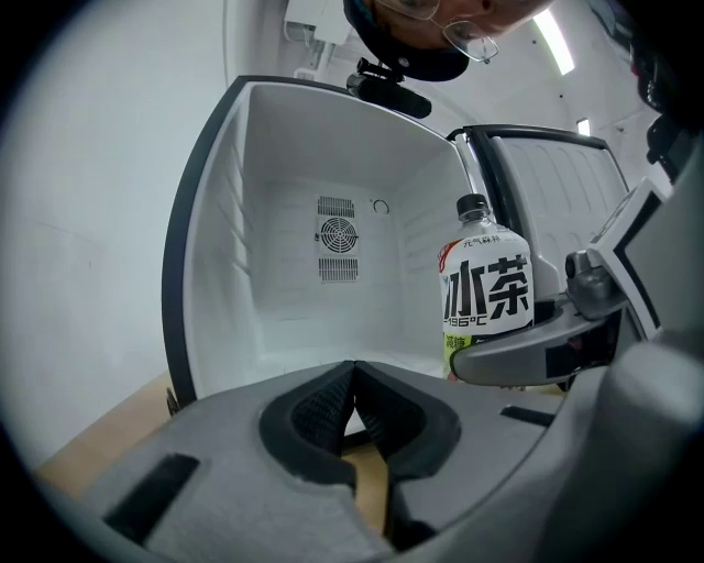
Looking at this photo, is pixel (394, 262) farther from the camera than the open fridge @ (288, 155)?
Yes
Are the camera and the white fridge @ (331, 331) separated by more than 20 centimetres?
Yes
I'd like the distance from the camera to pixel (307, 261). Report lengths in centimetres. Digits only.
32.4
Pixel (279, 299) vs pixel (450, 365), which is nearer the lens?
pixel (450, 365)
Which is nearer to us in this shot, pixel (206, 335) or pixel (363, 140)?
pixel (206, 335)
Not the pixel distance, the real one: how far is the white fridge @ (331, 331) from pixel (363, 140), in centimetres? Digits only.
37.0
